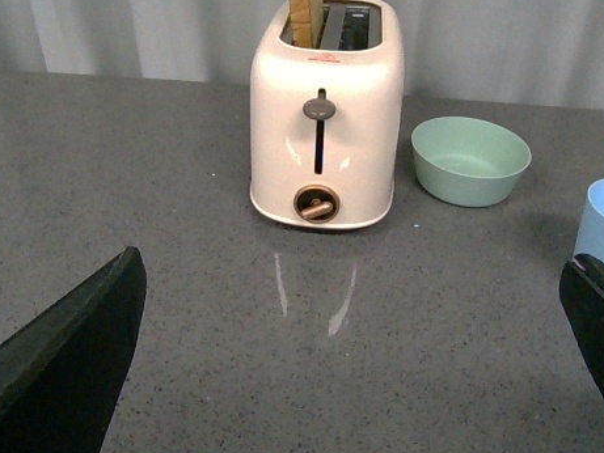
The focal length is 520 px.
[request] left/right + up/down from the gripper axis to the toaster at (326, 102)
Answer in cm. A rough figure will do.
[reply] It's 1 centimetre to the right and 9 centimetres down.
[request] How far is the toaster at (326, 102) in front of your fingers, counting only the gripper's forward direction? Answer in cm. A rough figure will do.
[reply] About 28 centimetres, forward only.
